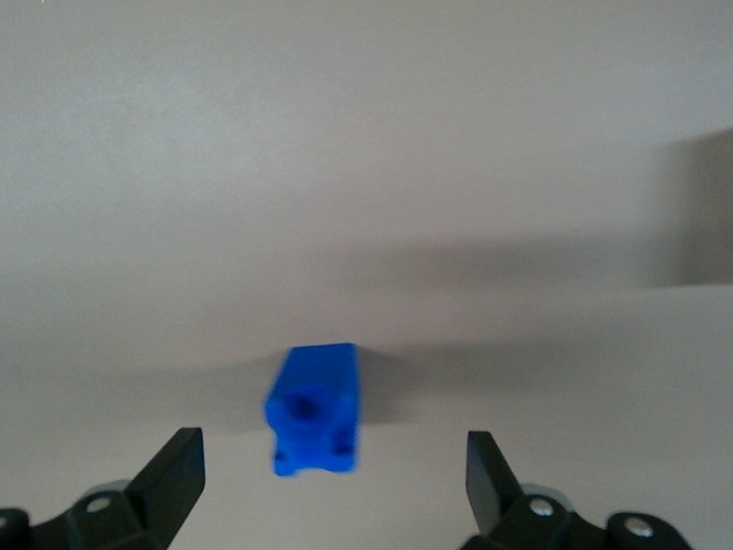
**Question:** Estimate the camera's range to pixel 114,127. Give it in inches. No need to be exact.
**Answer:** 12 in

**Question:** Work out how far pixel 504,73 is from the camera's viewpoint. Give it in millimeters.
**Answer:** 282 mm

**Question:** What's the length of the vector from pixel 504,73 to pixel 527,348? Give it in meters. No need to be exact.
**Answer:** 0.19 m

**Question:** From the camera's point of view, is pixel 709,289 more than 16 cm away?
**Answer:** yes

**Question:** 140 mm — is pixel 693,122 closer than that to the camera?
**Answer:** no

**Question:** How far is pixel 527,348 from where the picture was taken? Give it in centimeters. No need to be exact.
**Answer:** 32 cm

